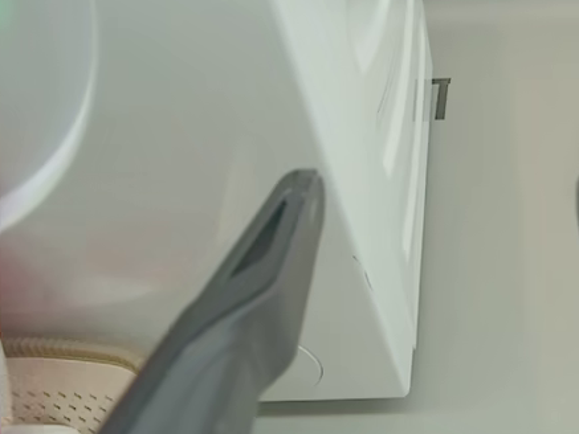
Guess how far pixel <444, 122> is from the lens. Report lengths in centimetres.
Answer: 72.1 cm
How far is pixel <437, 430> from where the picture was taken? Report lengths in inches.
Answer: 18.8 in
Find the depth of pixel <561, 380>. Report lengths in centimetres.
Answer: 47.3 cm
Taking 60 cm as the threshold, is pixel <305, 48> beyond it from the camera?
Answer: no
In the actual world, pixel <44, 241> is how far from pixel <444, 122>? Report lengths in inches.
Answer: 18.5 in
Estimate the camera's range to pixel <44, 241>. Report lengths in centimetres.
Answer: 38.8 cm
